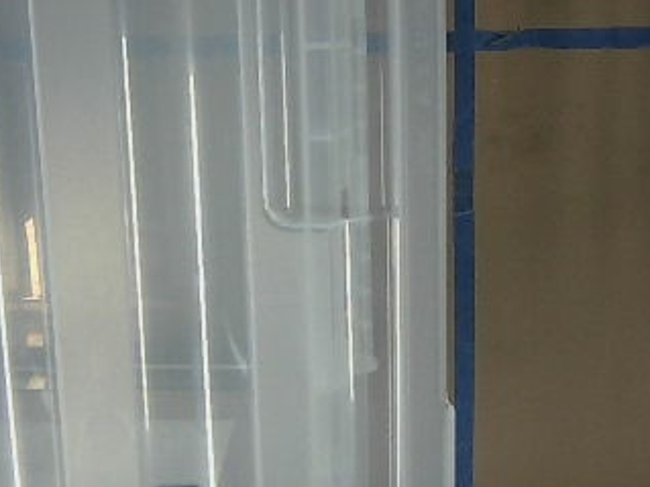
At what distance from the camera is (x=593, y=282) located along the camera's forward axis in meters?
0.466

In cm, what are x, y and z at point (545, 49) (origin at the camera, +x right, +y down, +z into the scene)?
(10.5, -9.2, 43.9)

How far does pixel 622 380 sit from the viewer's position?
47.8cm

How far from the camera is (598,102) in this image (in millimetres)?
443

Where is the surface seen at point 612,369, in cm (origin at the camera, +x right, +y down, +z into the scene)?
(14.6, 6.4, 47.7)

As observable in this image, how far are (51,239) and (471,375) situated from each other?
21.5 cm

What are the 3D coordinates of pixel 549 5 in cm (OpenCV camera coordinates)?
(10.6, -11.2, 43.4)

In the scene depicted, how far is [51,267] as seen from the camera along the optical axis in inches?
15.93

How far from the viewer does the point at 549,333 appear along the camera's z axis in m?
0.476

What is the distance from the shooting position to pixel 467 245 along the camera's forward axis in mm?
468

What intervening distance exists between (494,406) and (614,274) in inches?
3.61

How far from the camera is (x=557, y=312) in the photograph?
472 millimetres

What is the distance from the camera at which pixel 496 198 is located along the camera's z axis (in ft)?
1.510

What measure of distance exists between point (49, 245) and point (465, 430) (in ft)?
0.745

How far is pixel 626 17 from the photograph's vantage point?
1.415 ft
